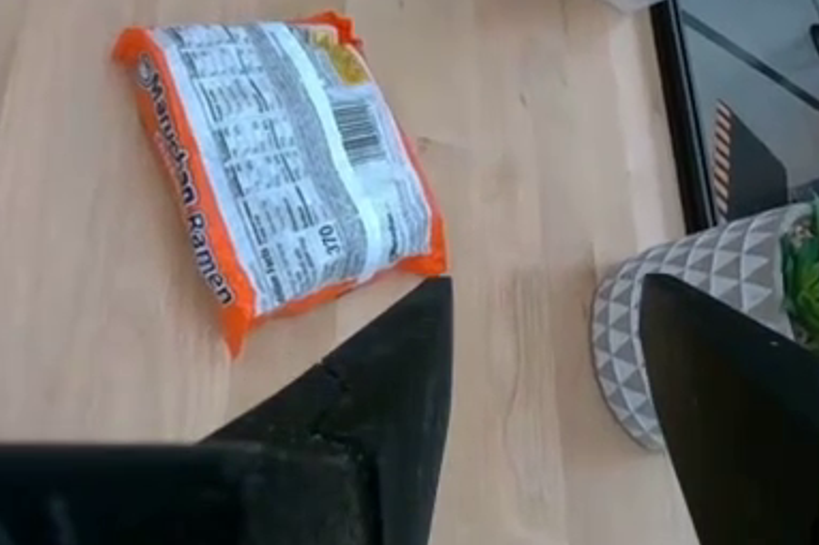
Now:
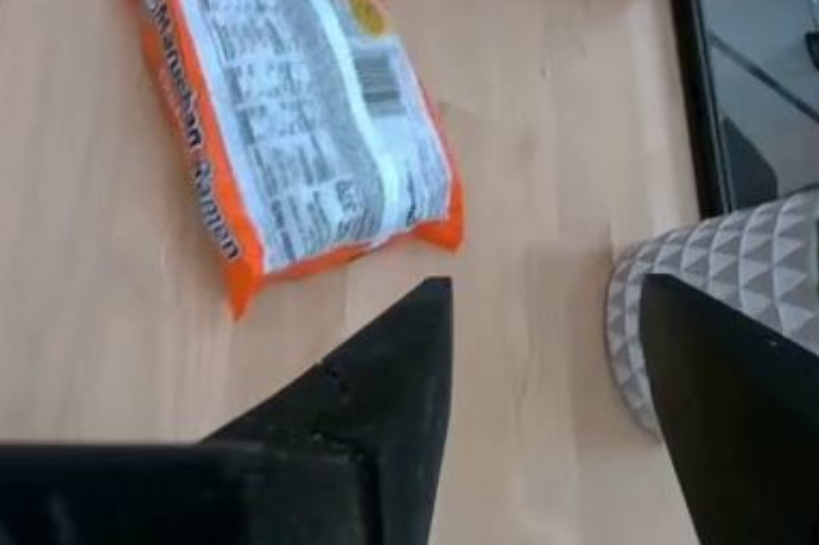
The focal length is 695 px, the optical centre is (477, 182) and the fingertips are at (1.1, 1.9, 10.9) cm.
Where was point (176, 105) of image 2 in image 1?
[170, 166]
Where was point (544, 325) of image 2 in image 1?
[529, 345]
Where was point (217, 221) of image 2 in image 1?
[211, 270]
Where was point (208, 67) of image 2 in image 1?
[198, 129]
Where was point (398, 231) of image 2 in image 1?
[382, 268]
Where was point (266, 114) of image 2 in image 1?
[252, 169]
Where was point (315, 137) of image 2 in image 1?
[299, 187]
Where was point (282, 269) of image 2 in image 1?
[273, 311]
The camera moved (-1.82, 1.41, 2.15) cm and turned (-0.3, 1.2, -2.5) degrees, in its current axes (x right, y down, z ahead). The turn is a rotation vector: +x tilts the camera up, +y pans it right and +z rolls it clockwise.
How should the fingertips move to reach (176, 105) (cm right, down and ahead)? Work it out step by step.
Match in image 1: (170, 166)
Lens distortion: small
With the camera's turn undone = (170, 166) rotated by (0.3, -1.2, 2.5) degrees = (153, 148)
Shift in y = 148 - 105 = 43 px
Pixels from centre = 148 - 182 = -34 px
Depth = (focal length · move down - pixels from centre · move ahead) / shift = (695 · 1.41 - (-34) · 2.15) / 43 = (979.95 - (-73.1)) / 43 = 1053.05 / 43 = 24.5 cm
Right of the camera = (x - centre x) · depth / focal length = (176 - 477) · 24.5 / 695 = -10.6 cm
Down from the camera = (y - centre y) · depth / focal length = (105 - 182) · 24.5 / 695 = -2.7 cm
From the fingertips = (right, down, depth) - fingertips = (-10.6, -2.7, 24.5) - (1.1, 1.9, 10.9) = (-11.7, -4.6, 13.6) cm
If I closed now, would that point be between the fingertips? no
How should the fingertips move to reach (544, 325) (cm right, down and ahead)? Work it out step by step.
Match in image 1: (529, 345)
Lens distortion: small
With the camera's turn undone = (529, 345) rotated by (0.3, -1.2, 2.5) degrees = (507, 343)
Shift in x = 507 - 544 = -37 px
Pixels from centre = 507 - 477 = 30 px
Depth = (focal length · move right - pixels from centre · move ahead) / shift = (695 · (-1.82) - 30 · 2.15) / (-37) = (-1264.9 - 64.5) / (-37) = -1329.4 / (-37) = 35.9 cm
Right of the camera = (x - centre x) · depth / focal length = (544 - 477) · 35.9 / 695 = 3.5 cm
Down from the camera = (y - centre y) · depth / focal length = (325 - 182) · 35.9 / 695 = 7.4 cm
From the fingertips = (right, down, depth) - fingertips = (3.5, 7.4, 35.9) - (1.1, 1.9, 10.9) = (2.4, 5.5, 25.0) cm
If I closed now, would that point be between the fingertips? no
